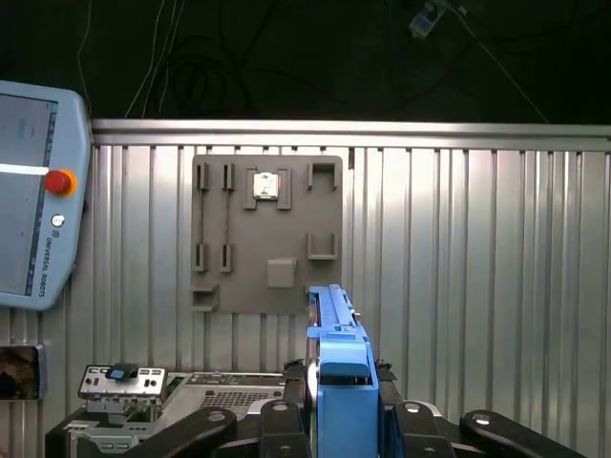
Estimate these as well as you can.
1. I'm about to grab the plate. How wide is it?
8.1 in
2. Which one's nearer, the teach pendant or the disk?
the disk
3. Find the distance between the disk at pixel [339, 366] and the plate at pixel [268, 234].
15.5 in
